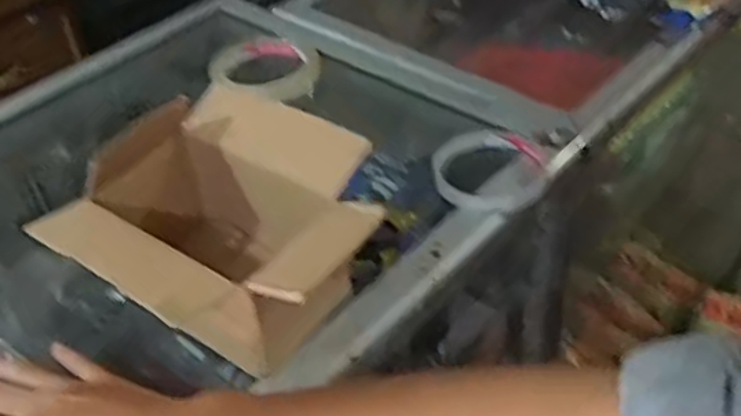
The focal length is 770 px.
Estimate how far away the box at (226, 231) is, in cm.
46.0
